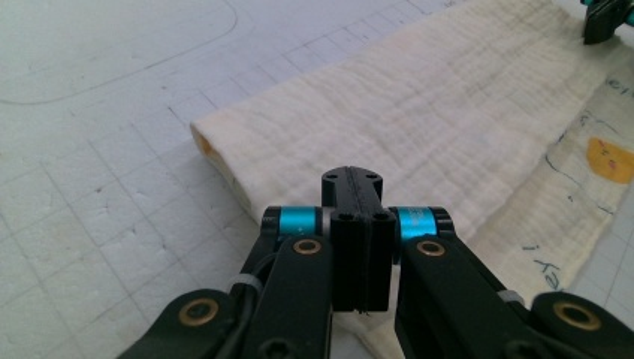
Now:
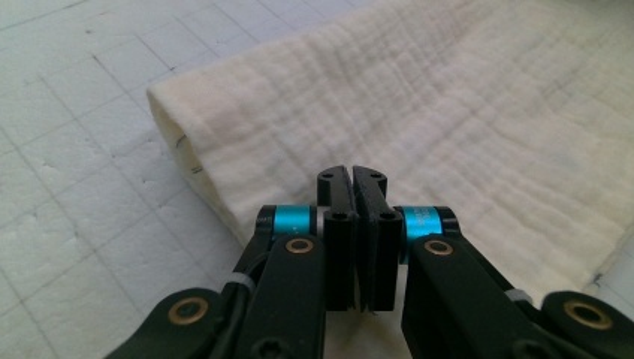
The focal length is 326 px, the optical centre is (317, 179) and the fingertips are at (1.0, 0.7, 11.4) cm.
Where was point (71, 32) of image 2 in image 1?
[151, 87]
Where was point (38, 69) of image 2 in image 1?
[128, 117]
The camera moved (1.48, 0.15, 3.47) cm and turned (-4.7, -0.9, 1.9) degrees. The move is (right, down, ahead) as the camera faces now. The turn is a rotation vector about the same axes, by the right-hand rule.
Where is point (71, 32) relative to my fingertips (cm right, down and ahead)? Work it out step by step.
Same point in image 1: (151, 87)
Lens distortion: small
Without the rotation = (151, 87) rotated by (4.7, 0.9, -1.9) degrees = (150, 64)
Disparity in x = 150 - 71 = 79 px
Pixels from centre = 150 - 317 = -167 px
Depth = (focal length * move right - pixels from centre * move ahead) / disparity = (326 * 1.48 - (-167) * 3.47) / 79 = (482.48 - (-579.49)) / 79 = 1061.97 / 79 = 13.4 cm
Right of the camera = (x - centre x) * depth / focal length = (71 - 317) * 13.4 / 326 = -10.1 cm
Down from the camera = (y - centre y) * depth / focal length = (32 - 179) * 13.4 / 326 = -6.0 cm
From the fingertips = (right, down, depth) - fingertips = (-10.1, -6.0, 13.4) - (1.0, 0.7, 11.4) = (-11.1, -6.7, 2.0) cm
If I closed now, would that point be between the fingertips? no
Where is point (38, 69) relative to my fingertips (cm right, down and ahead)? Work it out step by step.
Same point in image 1: (128, 117)
Lens distortion: small
Without the rotation = (128, 117) rotated by (4.7, 0.9, -1.9) degrees = (129, 96)
Disparity in x = 129 - 38 = 91 px
Pixels from centre = 129 - 317 = -188 px
Depth = (focal length * move right - pixels from centre * move ahead) / disparity = (326 * 1.48 - (-188) * 3.47) / 91 = (482.48 - (-652.36)) / 91 = 1134.84 / 91 = 12.5 cm
Right of the camera = (x - centre x) * depth / focal length = (38 - 317) * 12.5 / 326 = -10.7 cm
Down from the camera = (y - centre y) * depth / focal length = (69 - 179) * 12.5 / 326 = -4.2 cm
From the fingertips = (right, down, depth) - fingertips = (-10.7, -4.2, 12.5) - (1.0, 0.7, 11.4) = (-11.7, -4.9, 1.1) cm
If I closed now, would that point be between the fingertips? no
